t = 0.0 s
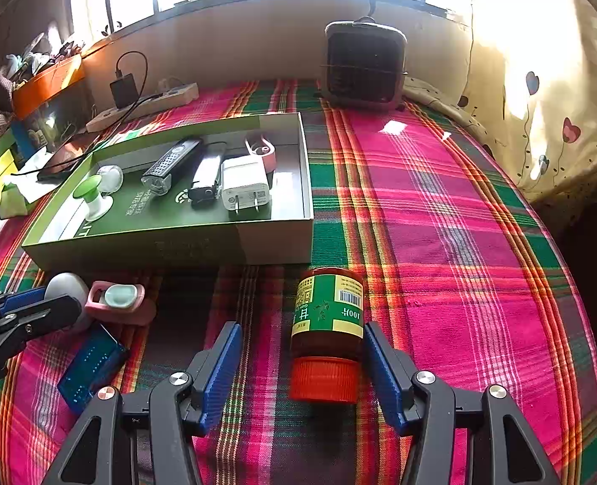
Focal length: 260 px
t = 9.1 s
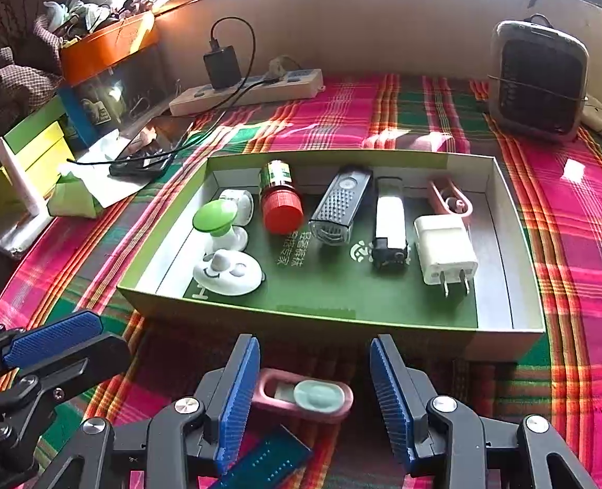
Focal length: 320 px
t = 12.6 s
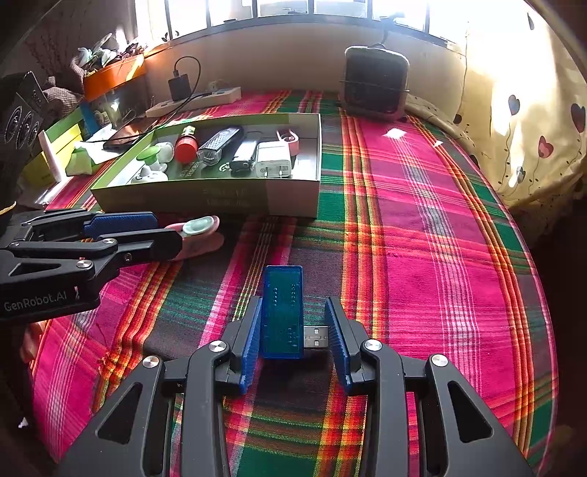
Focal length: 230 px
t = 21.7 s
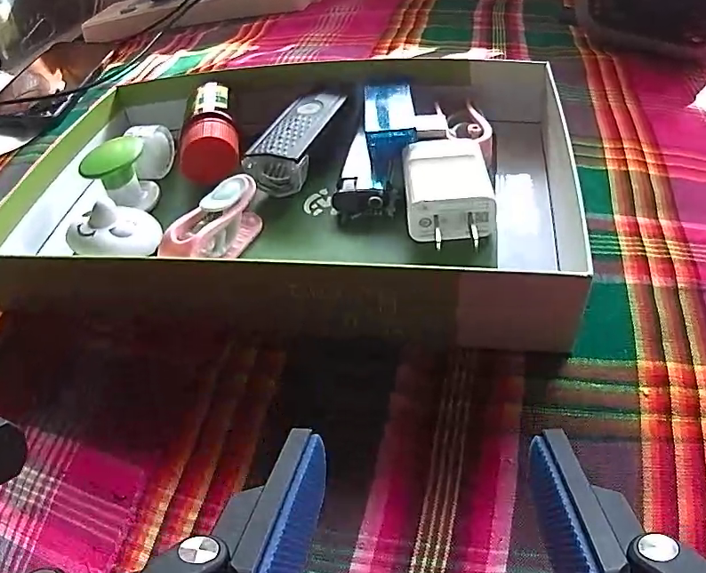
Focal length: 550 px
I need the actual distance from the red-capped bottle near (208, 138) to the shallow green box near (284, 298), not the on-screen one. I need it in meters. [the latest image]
Roughly 0.104 m
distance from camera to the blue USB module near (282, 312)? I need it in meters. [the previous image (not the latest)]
Roughly 0.116 m
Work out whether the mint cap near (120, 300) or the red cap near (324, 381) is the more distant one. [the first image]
The mint cap
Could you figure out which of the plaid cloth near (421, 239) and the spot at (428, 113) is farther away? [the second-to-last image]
The spot at (428, 113)
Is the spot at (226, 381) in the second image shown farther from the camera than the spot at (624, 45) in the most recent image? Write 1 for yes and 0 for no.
0
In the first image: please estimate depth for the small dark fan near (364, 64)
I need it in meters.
Roughly 0.280 m
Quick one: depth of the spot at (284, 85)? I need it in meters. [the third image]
Roughly 0.477 m
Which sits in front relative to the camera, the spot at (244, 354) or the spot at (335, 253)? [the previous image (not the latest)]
The spot at (244, 354)
